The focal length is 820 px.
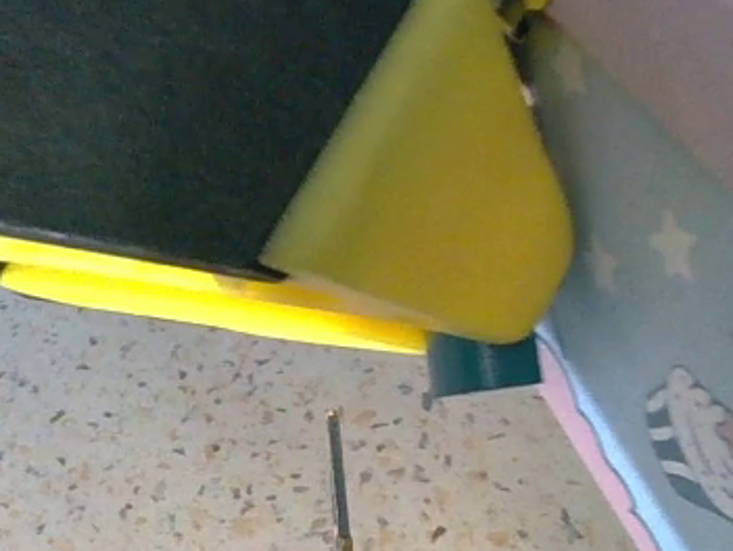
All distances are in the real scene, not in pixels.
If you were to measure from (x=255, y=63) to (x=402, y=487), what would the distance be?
0.405ft

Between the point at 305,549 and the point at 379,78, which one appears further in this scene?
the point at 305,549

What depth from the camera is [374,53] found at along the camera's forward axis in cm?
7.1

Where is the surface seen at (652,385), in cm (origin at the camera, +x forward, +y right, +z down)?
(9.2, 3.2, 1.2)

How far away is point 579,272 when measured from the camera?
10.0 cm

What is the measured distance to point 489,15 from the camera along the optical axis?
0.077 m

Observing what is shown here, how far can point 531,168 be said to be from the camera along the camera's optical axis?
8.6 centimetres

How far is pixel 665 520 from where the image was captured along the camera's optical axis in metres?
0.098

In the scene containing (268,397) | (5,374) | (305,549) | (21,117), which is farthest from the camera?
(5,374)

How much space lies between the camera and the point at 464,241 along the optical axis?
8.2 centimetres

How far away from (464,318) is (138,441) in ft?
0.440

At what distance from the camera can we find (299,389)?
0.192 m

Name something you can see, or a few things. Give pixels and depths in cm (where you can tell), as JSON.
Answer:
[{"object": "key", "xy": [339, 489]}, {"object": "padlock", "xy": [479, 368], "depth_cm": 9.5}]

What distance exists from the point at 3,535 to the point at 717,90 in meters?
0.189

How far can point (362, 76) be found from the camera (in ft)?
0.232

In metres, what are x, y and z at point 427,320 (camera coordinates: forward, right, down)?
(0.083, 0.006, 0.005)

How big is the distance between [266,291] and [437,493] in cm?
10.5

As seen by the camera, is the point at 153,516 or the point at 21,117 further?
the point at 153,516
